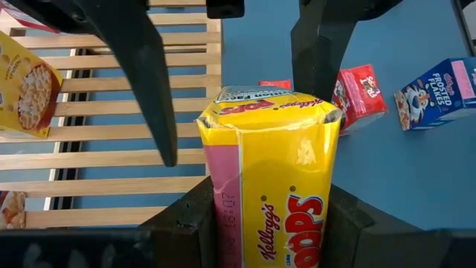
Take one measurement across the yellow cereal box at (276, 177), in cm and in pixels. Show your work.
Physical size ≈ 3.5 cm
Opposite edges: (211, 177), (331, 177)
Size in the image = 331 - 211 = 120 px
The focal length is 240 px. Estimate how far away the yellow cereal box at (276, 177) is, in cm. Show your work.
Depth = focal length * physical size / size in the image = 240 * 3.5 / 120 = 7.0 cm
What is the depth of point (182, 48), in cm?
26.9
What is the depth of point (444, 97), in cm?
33.4
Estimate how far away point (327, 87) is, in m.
0.104
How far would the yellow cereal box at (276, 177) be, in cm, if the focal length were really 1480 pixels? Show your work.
Depth = focal length * physical size / size in the image = 1480 * 3.5 / 120 = 43.2 cm
